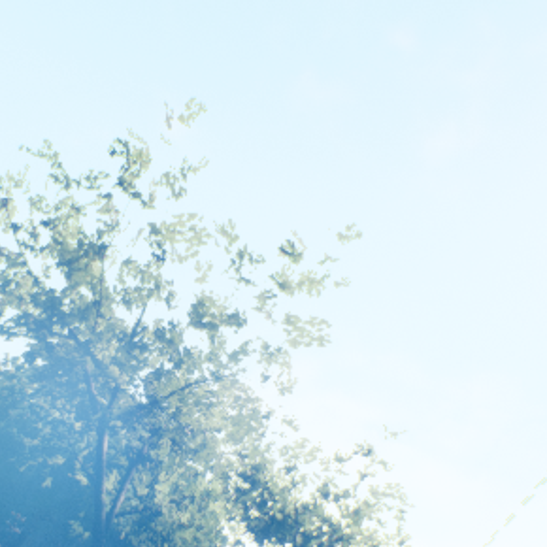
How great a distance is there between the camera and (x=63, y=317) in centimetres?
2463

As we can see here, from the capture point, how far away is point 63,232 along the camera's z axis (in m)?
24.3

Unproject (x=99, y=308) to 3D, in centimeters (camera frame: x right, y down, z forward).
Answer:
(-707, 147, 2347)

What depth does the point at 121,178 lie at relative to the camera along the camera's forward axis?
69.7 ft

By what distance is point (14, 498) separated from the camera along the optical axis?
60.0m

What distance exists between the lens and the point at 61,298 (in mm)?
24160

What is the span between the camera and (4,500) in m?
60.9

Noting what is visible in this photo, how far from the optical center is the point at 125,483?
24720mm

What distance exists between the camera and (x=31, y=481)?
2386 inches

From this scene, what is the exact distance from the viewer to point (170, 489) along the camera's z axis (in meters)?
71.6
